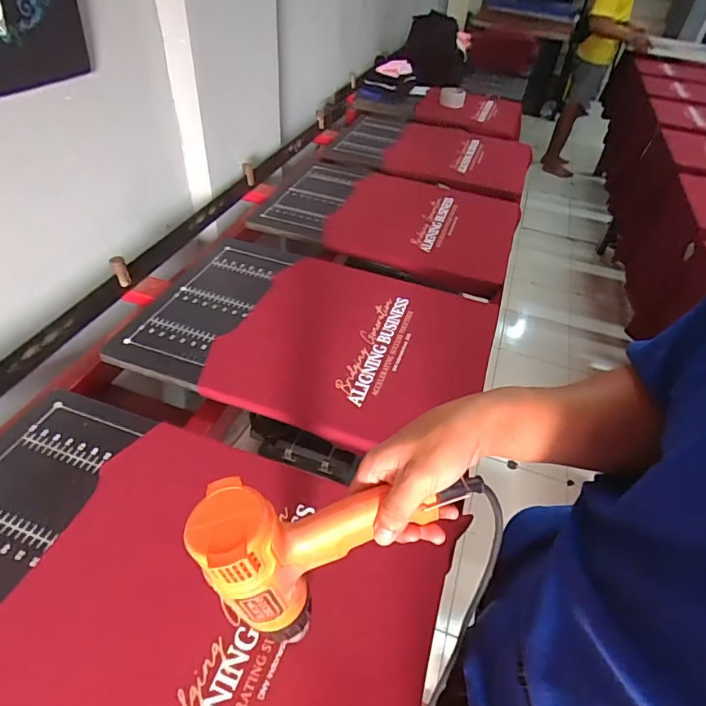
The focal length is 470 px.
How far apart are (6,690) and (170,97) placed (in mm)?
1073

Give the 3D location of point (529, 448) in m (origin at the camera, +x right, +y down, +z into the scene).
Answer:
(0.146, 0.079, 0.388)

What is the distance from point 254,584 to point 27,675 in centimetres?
29.3

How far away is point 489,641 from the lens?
1.601ft

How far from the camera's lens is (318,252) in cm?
110.1

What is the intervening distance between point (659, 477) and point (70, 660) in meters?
0.540

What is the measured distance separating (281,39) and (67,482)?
7.003 ft

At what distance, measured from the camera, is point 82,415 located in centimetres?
66.8

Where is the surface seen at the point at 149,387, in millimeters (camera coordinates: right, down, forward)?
(-369, 63, 846)

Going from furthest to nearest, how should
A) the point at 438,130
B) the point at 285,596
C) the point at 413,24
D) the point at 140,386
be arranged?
the point at 413,24, the point at 438,130, the point at 140,386, the point at 285,596

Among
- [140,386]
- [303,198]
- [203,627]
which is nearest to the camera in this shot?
[203,627]

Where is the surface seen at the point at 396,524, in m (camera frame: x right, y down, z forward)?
(0.032, 0.124, 0.337)

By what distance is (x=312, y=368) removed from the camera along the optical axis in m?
0.759

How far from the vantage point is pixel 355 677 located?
17.84 inches

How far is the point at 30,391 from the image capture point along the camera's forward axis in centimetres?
86.4

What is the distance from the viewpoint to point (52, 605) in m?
0.487

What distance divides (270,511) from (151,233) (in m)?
0.950

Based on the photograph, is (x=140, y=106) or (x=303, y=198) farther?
(x=303, y=198)

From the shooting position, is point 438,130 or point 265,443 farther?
point 438,130

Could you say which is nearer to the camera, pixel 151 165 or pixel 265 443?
pixel 151 165

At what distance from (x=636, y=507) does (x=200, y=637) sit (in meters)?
0.425

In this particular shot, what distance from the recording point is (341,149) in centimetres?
152.7

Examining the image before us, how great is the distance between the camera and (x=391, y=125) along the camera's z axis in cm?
170.4
